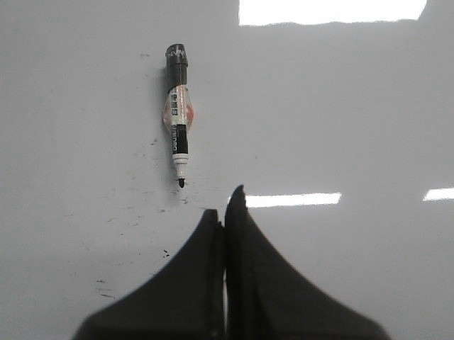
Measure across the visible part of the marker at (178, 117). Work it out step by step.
Physical size ~ 13.0 cm
Edges: (178, 44), (178, 180)
Apparent size = 180 - 44 = 136 px
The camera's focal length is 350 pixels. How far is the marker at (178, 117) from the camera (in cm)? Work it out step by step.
Depth = focal length * physical size / apparent size = 350 * 13.0 / 136 = 33.5 cm
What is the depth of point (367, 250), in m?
0.334
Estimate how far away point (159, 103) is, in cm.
35.1
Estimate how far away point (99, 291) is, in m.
0.312
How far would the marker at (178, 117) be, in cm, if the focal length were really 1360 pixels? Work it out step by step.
Depth = focal length * physical size / apparent size = 1360 * 13.0 / 136 = 130.0 cm
